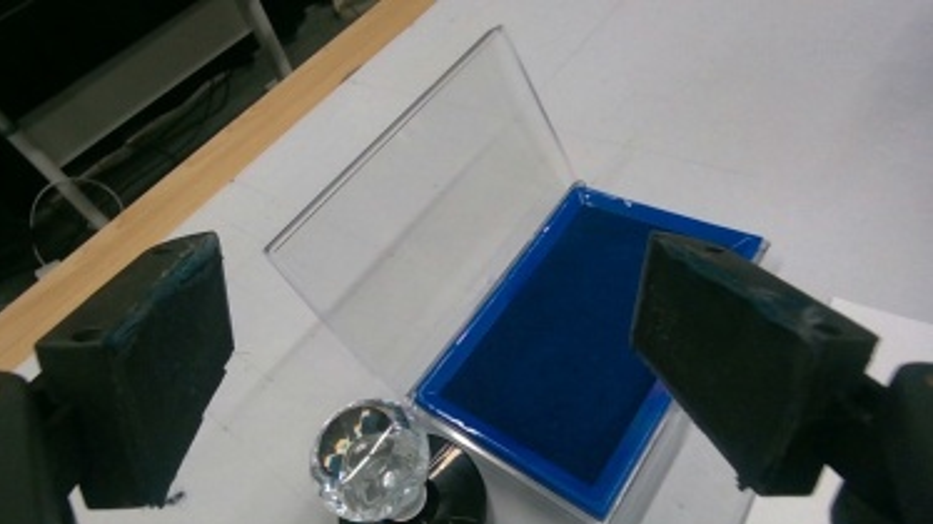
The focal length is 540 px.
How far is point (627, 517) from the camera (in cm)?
18.2
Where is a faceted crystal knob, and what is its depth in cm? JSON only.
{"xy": [370, 462], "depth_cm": 14.7}
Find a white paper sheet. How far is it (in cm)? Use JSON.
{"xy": [787, 520], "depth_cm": 16.9}
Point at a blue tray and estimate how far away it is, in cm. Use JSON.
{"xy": [537, 383], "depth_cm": 20.6}
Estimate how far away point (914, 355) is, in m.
0.188
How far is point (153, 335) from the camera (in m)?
0.076
